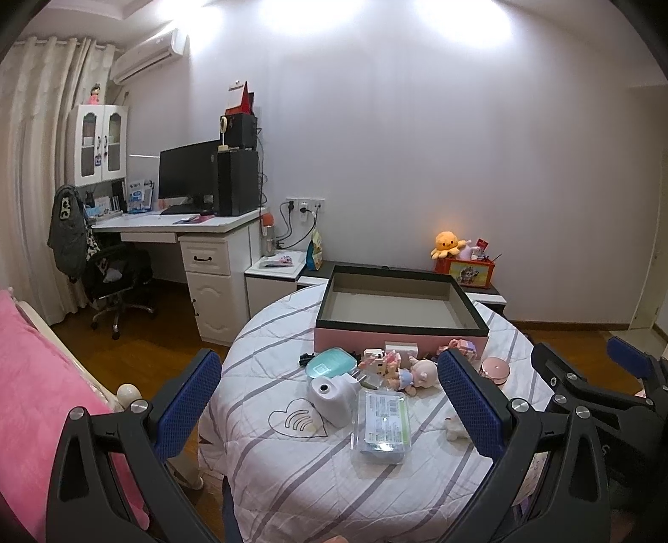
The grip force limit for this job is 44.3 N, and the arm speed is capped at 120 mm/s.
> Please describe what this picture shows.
The picture shows a bedroom in which black gripper jaws with blue pads are positioned before a surface covered with a striped white quilt, bearing an open box and assorted small items, with a desk, a monitor and a curtain in the background.
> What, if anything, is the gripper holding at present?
The gripper does not appear to be holding anything.
> How far does the camera sit from the teal case near 329,364? [mm] Tell me briefly.
It's 331 mm away.
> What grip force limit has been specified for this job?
44.3 N
> how far away is the spot near 382,424 from the teal case near 329,364
[mm] Tell me briefly.
About 115 mm, straight-line.
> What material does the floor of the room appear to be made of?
The floor appears to be made of brown wood or a wood-look laminate.
